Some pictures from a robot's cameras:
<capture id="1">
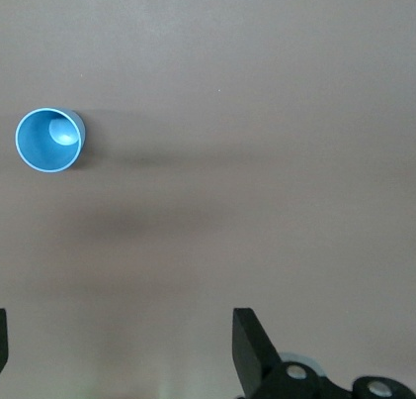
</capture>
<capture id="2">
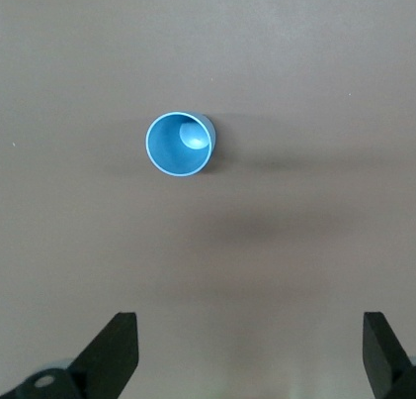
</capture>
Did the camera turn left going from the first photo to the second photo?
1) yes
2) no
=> 1
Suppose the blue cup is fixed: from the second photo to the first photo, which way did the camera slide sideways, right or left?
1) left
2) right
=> 2
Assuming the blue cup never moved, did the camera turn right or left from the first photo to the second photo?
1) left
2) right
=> 1
